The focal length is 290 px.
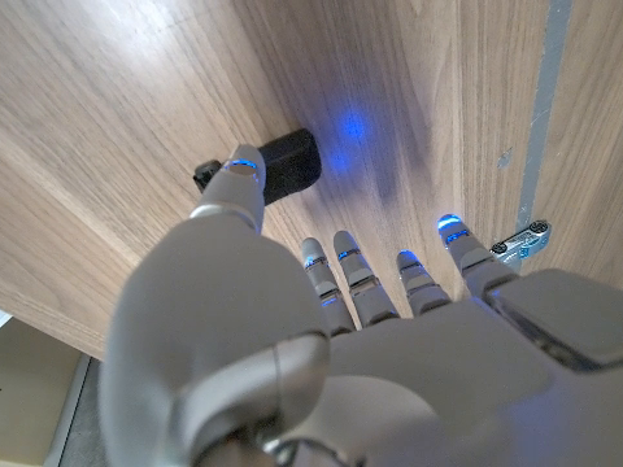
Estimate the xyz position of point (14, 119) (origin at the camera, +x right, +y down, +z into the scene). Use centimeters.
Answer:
(-16.4, -5.7, 16.2)

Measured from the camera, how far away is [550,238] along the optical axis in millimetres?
371

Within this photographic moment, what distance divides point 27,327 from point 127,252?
1.15 meters

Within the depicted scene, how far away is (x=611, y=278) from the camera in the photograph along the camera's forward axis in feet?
1.61

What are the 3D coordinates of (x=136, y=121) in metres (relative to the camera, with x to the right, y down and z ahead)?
(-0.106, -0.062, 0.177)

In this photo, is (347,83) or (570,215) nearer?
(347,83)

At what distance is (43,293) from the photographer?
226 mm

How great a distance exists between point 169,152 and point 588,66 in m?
0.33

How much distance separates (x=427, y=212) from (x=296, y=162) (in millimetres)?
159

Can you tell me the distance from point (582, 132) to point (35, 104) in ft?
1.40

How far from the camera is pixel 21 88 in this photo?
0.15 m

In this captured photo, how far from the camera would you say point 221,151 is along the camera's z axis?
0.20 metres

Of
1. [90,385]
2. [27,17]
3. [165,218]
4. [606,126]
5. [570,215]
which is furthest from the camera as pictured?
[90,385]

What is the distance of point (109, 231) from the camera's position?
21.2 centimetres

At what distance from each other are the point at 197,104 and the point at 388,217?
18.2cm

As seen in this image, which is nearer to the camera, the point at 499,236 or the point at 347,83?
the point at 347,83

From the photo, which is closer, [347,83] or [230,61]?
[230,61]

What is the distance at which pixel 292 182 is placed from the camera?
193 millimetres

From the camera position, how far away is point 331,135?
0.21 meters

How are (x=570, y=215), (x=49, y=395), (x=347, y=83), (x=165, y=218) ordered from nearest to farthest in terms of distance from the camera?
(x=347, y=83) → (x=165, y=218) → (x=570, y=215) → (x=49, y=395)

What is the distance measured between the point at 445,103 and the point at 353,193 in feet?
0.30

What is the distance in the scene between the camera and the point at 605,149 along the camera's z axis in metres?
0.30

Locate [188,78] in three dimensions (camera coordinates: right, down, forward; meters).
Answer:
(-0.072, -0.083, 0.172)
